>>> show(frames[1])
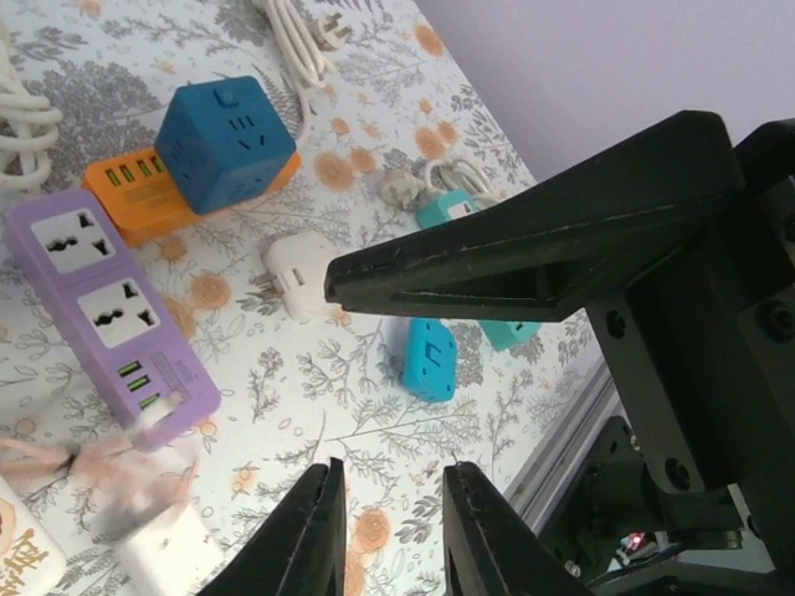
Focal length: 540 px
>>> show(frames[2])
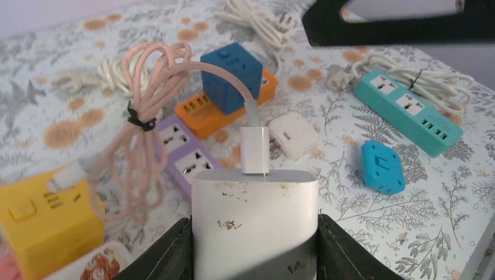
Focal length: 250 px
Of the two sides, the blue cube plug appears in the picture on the right.
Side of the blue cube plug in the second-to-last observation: left.
